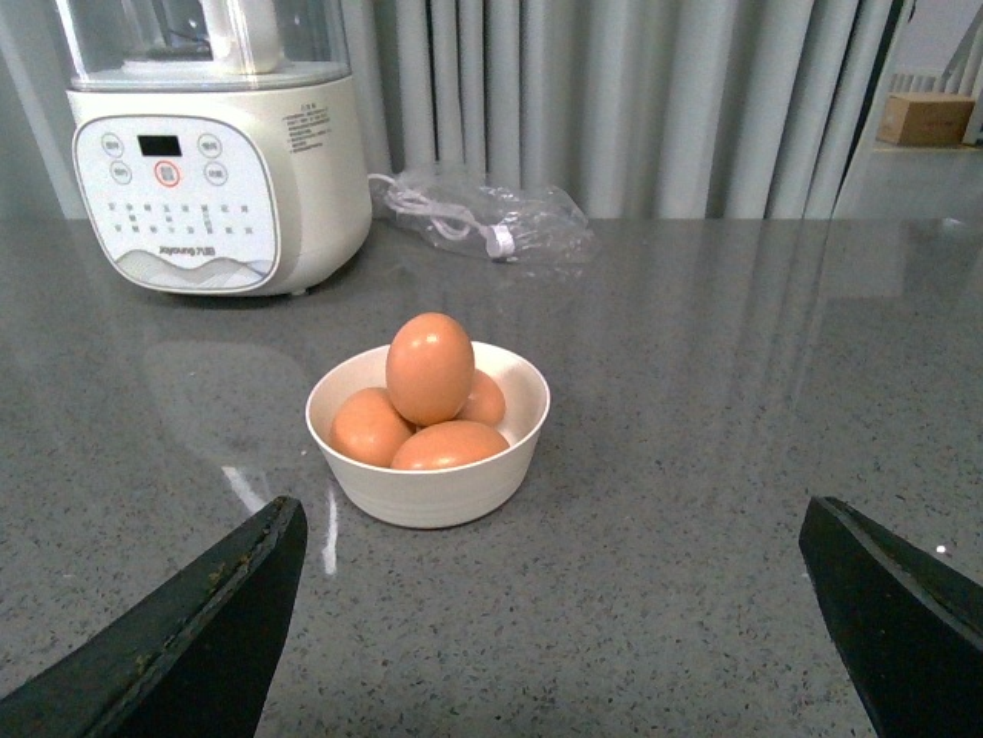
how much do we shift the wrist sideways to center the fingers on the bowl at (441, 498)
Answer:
Roughly 3.0 cm to the left for the bowl at (441, 498).
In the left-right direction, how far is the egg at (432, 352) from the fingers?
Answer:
Looks like 3.6 cm to the left.
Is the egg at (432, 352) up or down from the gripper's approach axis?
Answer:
For pointing at the egg at (432, 352), the required vertical shift in the gripper frame is down.
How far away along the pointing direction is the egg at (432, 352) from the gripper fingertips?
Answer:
About 17.0 cm.
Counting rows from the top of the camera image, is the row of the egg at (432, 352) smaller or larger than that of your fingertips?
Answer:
The row number is smaller for the egg at (432, 352).
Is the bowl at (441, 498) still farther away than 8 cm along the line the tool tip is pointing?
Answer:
Yes
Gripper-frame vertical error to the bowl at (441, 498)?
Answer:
The up/down offset of the bowl at (441, 498) from the tool axis, in the gripper's own frame, is 10.9 cm down.
